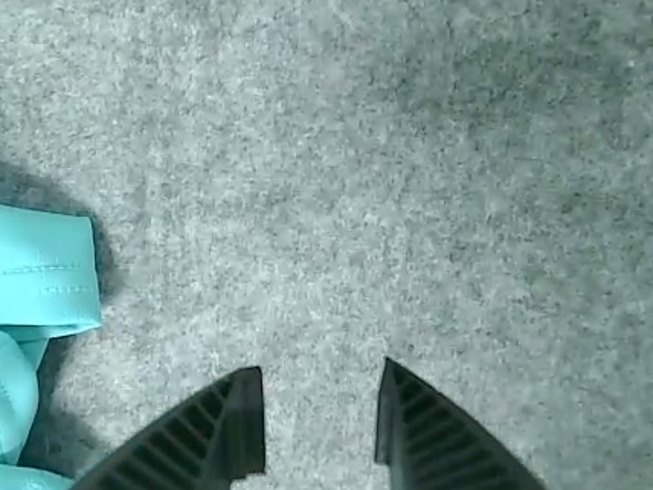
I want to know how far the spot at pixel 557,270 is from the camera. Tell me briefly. About 22.4 cm.
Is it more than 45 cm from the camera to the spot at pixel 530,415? No.
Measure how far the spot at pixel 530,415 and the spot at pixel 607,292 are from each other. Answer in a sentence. My estimate is 4.8 cm.
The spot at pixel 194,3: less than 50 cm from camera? Yes.
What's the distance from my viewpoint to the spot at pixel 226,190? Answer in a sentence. I'd say 21.6 cm.
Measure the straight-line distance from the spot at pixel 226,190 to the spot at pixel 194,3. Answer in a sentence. The distance is about 5.5 cm.
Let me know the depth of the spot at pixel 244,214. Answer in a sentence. The depth is 21.7 cm.
